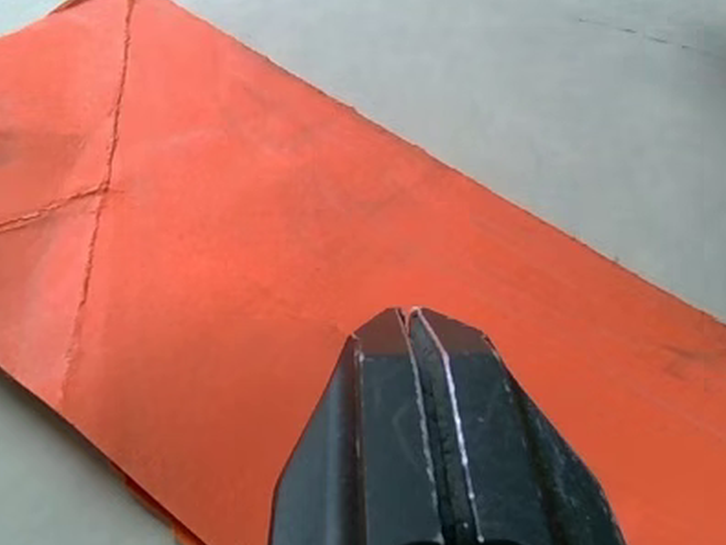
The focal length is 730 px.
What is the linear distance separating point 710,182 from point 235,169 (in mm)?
86

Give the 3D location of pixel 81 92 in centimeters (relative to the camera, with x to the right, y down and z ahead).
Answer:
(-5.1, -3.2, 13.0)

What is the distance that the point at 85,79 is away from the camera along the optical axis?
5.25 inches

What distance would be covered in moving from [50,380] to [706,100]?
5.27 inches

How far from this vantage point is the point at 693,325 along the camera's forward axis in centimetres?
11.2

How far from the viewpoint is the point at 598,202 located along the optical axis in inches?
5.07

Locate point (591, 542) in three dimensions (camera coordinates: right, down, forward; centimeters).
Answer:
(1.9, 2.3, 6.0)

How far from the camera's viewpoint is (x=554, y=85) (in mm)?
149

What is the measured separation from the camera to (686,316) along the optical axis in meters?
0.11

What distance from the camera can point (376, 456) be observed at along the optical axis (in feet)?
0.21

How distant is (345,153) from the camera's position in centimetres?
13.1

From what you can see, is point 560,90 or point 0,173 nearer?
point 0,173

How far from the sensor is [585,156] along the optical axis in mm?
136

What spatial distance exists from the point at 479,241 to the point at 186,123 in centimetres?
5.7

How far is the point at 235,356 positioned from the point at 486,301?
0.128 ft

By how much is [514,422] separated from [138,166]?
0.270 feet

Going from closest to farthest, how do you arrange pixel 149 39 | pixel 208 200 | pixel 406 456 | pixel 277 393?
pixel 406 456, pixel 277 393, pixel 208 200, pixel 149 39

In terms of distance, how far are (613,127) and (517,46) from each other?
1.15 inches

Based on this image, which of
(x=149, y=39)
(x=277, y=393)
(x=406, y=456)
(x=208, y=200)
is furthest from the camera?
(x=149, y=39)

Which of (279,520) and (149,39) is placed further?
(149,39)

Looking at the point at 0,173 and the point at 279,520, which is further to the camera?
the point at 0,173

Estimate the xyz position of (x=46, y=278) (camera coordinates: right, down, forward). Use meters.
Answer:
(-0.046, 0.001, 0.104)

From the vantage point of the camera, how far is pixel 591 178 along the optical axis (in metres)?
0.13
